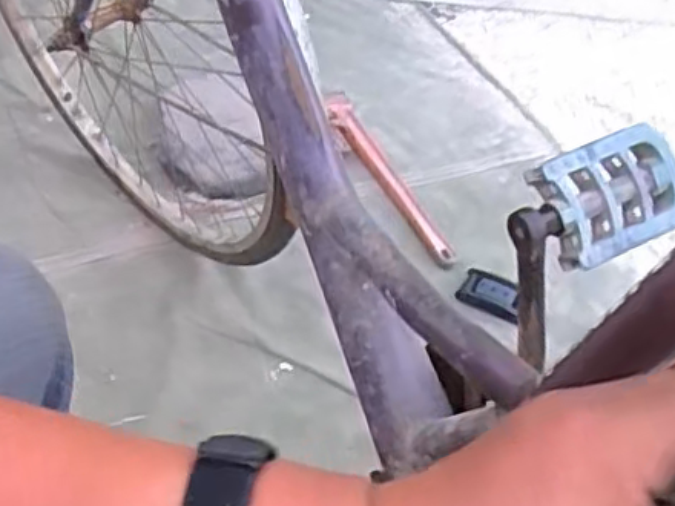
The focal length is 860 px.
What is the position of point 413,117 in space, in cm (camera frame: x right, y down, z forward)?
(11.4, -20.6, 130.9)

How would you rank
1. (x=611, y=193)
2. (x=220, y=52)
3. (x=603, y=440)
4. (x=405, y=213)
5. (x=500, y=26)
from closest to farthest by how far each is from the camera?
(x=603, y=440), (x=611, y=193), (x=220, y=52), (x=405, y=213), (x=500, y=26)

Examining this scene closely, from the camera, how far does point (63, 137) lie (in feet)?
4.106

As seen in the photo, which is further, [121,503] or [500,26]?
[500,26]

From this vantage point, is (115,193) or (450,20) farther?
(450,20)

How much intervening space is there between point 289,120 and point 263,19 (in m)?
0.066

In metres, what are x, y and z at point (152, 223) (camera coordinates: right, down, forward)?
(-0.248, -0.040, 1.138)

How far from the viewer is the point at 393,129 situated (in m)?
1.294

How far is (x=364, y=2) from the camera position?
1502mm

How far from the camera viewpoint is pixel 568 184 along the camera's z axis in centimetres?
51.8

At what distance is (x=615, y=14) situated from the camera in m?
1.489

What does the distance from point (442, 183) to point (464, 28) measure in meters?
0.391

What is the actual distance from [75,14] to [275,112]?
1.362 ft

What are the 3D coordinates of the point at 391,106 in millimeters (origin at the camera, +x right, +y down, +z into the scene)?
(82, -225, 1321)

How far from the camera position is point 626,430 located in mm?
246

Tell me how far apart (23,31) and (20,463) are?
3.336ft

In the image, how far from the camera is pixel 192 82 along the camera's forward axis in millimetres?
1014

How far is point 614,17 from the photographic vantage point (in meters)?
1.484

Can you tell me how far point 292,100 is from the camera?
21.19 inches

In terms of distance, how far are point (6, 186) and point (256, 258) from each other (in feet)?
1.527

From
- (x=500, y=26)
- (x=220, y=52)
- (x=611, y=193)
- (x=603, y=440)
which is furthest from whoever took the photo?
(x=500, y=26)

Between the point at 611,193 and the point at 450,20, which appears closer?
the point at 611,193
